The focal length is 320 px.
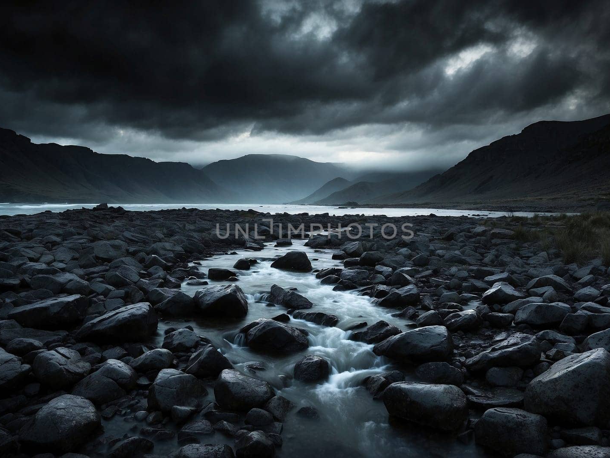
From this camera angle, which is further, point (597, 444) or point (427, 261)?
point (427, 261)

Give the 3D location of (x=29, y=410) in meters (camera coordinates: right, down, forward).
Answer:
(-3.25, 2.15, 3.88)

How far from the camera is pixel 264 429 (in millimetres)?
3926

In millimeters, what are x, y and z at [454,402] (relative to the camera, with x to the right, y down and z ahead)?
(1809, 2100, 3827)

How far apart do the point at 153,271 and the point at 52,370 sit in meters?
5.91

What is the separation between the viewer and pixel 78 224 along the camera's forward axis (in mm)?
18953

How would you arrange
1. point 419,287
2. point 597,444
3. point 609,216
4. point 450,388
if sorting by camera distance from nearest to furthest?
point 597,444 < point 450,388 < point 419,287 < point 609,216

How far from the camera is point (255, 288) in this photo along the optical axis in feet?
32.3

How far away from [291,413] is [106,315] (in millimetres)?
3833

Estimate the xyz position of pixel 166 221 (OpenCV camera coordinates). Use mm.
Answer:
(-11097, -561, 26184)

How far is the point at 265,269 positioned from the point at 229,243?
709 cm

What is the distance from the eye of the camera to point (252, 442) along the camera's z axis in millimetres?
3477

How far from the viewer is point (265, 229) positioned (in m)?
24.9

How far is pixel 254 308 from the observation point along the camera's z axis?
324 inches

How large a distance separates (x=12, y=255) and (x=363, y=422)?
38.1ft

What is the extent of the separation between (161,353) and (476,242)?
14.6m

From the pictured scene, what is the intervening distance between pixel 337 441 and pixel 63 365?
147 inches

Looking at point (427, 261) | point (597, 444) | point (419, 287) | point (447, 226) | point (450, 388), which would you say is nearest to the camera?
point (597, 444)

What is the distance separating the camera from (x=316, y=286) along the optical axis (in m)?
10.2

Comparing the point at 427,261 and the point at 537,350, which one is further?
the point at 427,261

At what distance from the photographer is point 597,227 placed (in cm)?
1519

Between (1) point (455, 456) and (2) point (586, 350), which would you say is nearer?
(1) point (455, 456)

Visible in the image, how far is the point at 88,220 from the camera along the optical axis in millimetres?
22455
